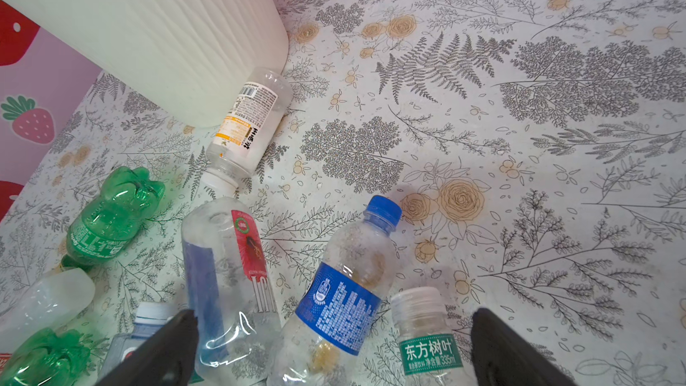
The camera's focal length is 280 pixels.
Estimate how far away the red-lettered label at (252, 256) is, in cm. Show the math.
Physical size ≈ 8.9 cm
Edge pixels: (242, 211), (264, 311)
Size in pixels = sqrt((264 - 242)^2 + (311 - 211)^2) = 102 px
Distance = focal length * physical size / size in pixels = 280 * 8.9 / 102 = 24.4 cm
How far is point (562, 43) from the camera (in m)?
0.297
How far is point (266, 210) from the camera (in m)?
0.328
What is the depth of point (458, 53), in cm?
33.4
